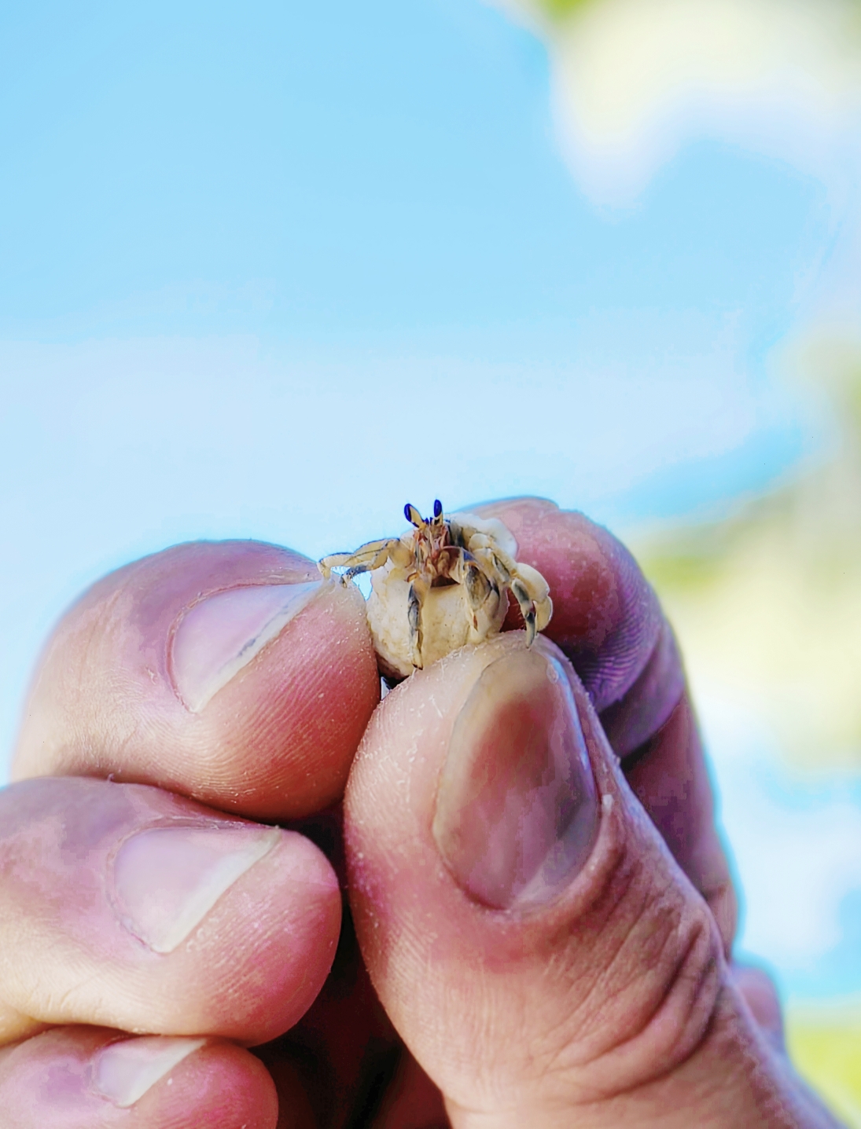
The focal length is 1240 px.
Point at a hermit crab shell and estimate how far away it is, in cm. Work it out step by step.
Pixel: (434, 609)
Edges: (377, 654), (514, 540)
Span in pixels = √((514 − 377)² + (654 − 540)²) = 178 px
Physical span ≈ 1.0 cm
Distance from the camera = focal length × physical span ÷ span in pixels = 1240 × 1.0 ÷ 178 = 7.0 cm
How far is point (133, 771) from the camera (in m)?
0.073
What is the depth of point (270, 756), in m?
0.069
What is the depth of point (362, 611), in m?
0.072
